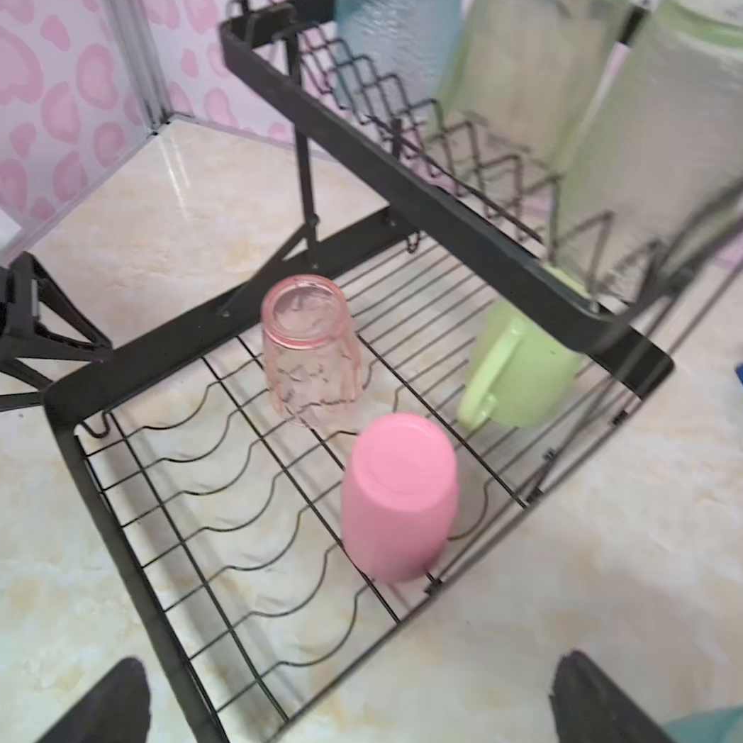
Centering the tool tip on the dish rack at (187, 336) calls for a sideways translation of thirteen centimetres left.
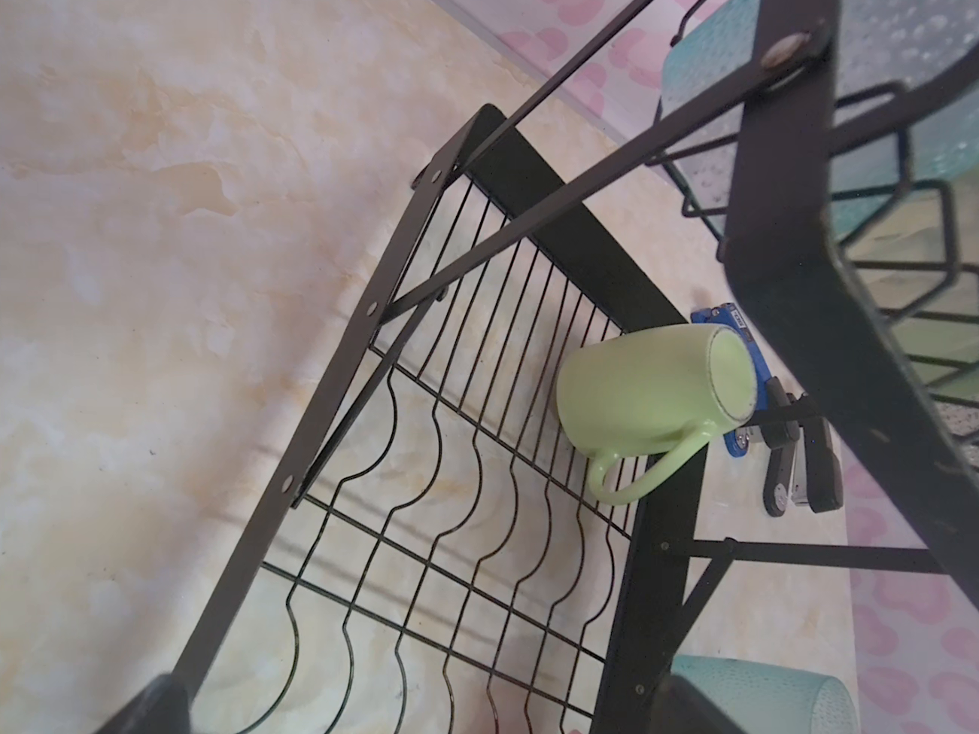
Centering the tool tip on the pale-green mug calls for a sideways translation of fifteen centimetres right.
